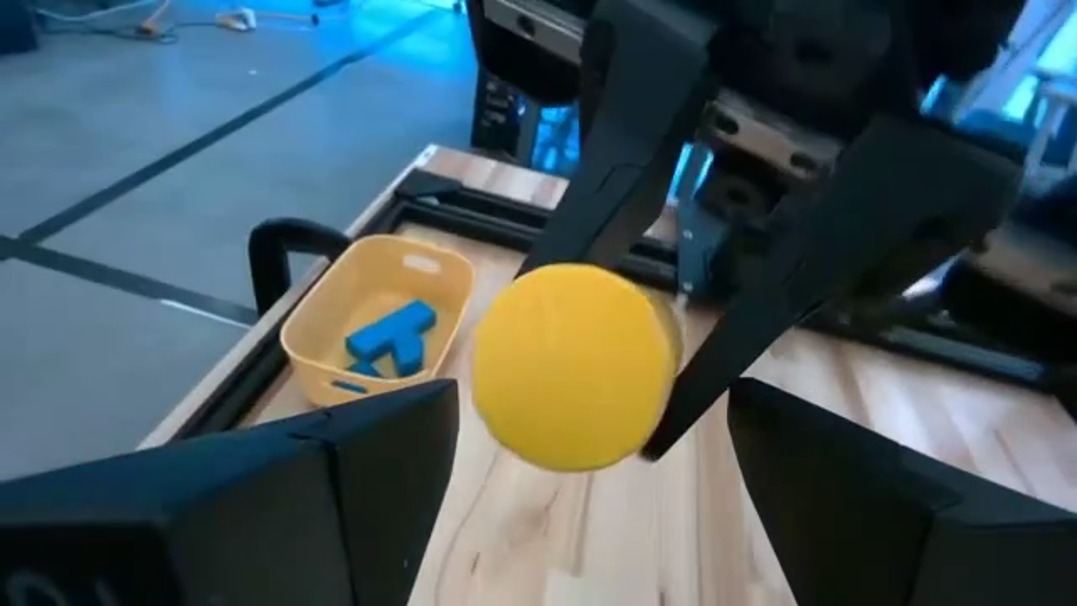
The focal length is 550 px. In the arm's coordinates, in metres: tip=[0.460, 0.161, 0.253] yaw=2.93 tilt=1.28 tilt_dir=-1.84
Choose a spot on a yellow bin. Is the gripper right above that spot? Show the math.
Yellow bin: pixel (349, 290)
Going straight down, the gripper lands: below the picture
Offset right in the picture ≈ -0.137 m
Offset up in the picture ≈ 0.289 m
Picture right, in the arm's axes = (cos(yaw), sin(yaw)) = (cos(2.93), sin(2.93)) = (-0.978, 0.210)
Picture up, in the arm's axes = (-sin(yaw), cos(yaw)) = (-0.210, -0.978)
Move = offset right * picture right + offset up * picture up = -0.137 * (-0.978, 0.210) + 0.289 * (-0.210, -0.978) = (0.073, -0.311) m
New position = tip + move = (0.460, 0.161) + (0.073, -0.311) = (0.533, -0.150) m
Distance to move = sqrt(0.073^2 + (-0.311)^2) = 0.319 m
Lined up (within 0.02 m)? 0.319 >= 0.02, so no
